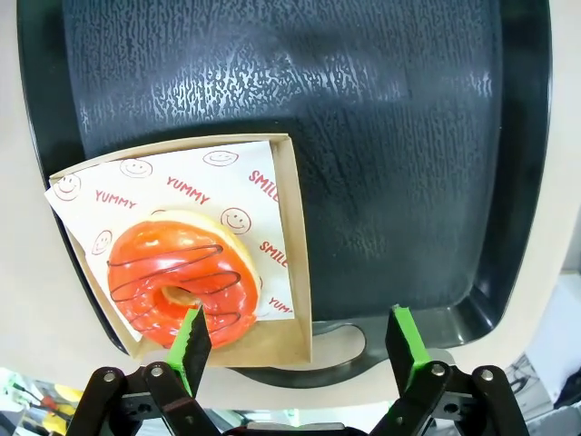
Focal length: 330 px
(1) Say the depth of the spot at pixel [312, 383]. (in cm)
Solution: 20.9
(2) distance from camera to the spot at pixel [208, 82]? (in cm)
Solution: 15.5
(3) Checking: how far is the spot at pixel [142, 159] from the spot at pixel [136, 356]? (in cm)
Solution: 14.8
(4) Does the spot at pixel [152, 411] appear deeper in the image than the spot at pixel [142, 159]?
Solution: nope
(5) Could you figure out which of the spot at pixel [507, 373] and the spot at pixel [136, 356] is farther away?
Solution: spot at pixel [507, 373]
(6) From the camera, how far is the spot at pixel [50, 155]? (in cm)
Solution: 15.1
